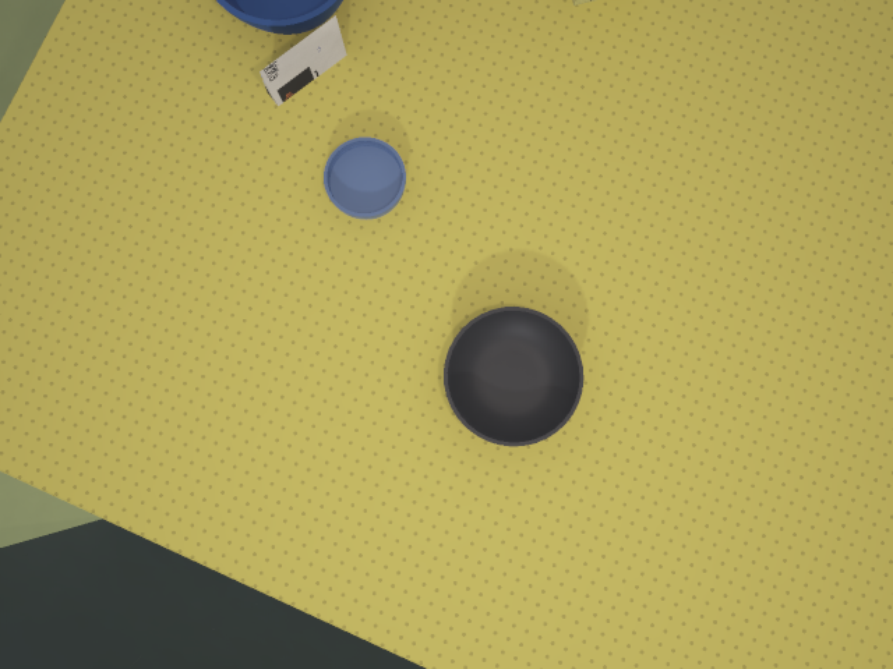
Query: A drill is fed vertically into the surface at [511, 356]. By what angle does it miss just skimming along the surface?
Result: 90°
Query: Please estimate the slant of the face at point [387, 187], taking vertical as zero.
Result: 90°
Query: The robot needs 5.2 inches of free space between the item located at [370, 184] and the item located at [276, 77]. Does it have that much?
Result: No
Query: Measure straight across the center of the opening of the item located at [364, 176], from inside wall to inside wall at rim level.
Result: 2.3 inches
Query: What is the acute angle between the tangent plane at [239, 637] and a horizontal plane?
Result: 90°
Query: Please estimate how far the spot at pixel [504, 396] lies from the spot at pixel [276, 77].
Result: 11.7 inches
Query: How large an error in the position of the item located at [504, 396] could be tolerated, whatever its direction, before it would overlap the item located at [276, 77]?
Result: 9.3 inches
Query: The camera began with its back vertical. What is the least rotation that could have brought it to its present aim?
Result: 83°
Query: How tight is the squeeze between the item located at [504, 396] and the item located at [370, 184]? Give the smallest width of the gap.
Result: 4.3 inches
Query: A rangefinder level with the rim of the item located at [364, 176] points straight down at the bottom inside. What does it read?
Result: 0.4 inches
